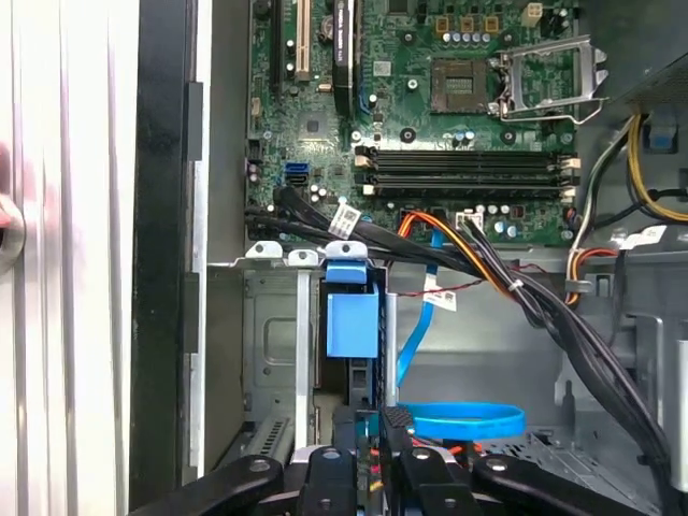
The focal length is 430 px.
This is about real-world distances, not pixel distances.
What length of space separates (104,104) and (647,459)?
1.424 ft

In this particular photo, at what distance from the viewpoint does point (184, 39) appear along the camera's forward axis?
165mm

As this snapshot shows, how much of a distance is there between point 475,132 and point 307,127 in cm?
12.7

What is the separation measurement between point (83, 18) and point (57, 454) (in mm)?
358

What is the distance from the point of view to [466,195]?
0.30 meters

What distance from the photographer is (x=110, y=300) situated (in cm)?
34.6

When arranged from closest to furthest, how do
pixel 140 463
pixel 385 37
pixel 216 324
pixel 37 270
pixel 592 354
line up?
pixel 140 463 < pixel 592 354 < pixel 216 324 < pixel 385 37 < pixel 37 270

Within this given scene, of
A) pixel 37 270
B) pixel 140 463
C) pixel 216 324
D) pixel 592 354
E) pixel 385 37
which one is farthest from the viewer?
pixel 37 270

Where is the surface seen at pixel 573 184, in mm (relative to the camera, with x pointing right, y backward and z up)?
(165, -300, 55)

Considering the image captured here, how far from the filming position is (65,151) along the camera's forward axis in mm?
348

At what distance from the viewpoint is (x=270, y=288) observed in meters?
0.34

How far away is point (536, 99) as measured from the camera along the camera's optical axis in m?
0.32

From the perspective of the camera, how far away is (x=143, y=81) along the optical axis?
6.50 inches

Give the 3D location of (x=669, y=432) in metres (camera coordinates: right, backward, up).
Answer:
(0.139, -0.179, -0.072)

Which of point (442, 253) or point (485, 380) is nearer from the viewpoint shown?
point (442, 253)

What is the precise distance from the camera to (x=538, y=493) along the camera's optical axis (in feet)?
0.32

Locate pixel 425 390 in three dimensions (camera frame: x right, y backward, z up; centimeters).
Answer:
(6.6, -33.5, -10.1)

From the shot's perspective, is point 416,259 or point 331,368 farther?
point 416,259

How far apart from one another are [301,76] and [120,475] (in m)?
0.35

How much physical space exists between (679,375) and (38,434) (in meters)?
0.43

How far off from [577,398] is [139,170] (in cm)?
28.4

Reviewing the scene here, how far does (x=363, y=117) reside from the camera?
0.32 metres

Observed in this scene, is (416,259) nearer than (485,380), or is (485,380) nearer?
(416,259)
